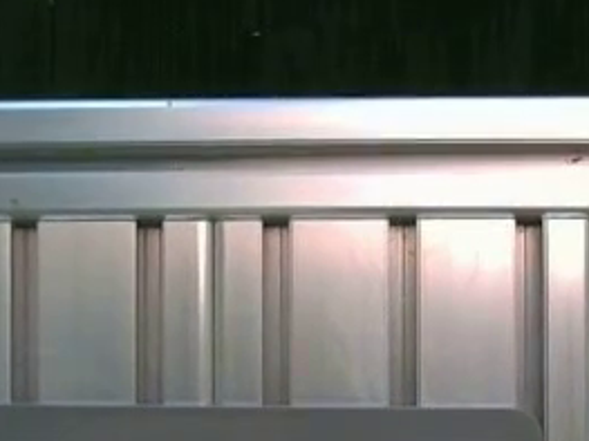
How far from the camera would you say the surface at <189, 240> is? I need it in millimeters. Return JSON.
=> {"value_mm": 286}
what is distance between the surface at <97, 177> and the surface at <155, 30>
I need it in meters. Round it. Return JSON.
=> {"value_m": 0.90}
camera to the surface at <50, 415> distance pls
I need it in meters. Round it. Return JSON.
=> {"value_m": 0.28}
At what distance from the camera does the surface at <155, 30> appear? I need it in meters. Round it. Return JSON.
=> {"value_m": 1.15}
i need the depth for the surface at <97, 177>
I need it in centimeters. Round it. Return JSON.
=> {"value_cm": 29}
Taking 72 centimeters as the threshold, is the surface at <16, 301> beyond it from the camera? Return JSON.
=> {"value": false}
